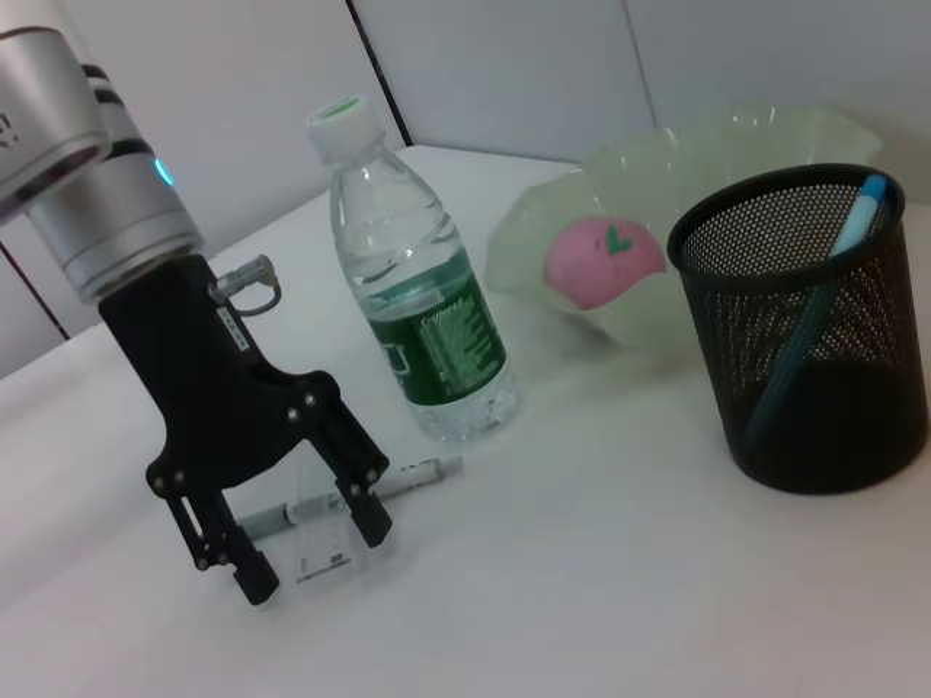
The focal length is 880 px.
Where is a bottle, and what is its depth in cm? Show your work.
Pixel: (421, 320)
Endpoints: (341, 103), (474, 435)
Span in pixels = √((474 - 341)² + (435 - 103)²) = 358 px
Real span ≈ 17.9 cm
Distance from the camera = focal length × real span / span in pixels = 880 × 17.9 / 358 = 44.0 cm
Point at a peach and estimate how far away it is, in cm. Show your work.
Pixel: (594, 259)
Endpoints: (550, 288), (646, 230)
Span in pixels = √((646 - 550)² + (288 - 230)²) = 112 px
Real span ≈ 6.1 cm
Distance from the camera = focal length × real span / span in pixels = 880 × 6.1 / 112 = 47.9 cm
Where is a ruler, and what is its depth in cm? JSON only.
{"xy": [319, 527], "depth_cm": 45.0}
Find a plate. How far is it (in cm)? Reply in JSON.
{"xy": [758, 144], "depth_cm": 54.1}
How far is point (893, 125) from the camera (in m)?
0.489
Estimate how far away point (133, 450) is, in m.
0.598
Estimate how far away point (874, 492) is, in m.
0.343
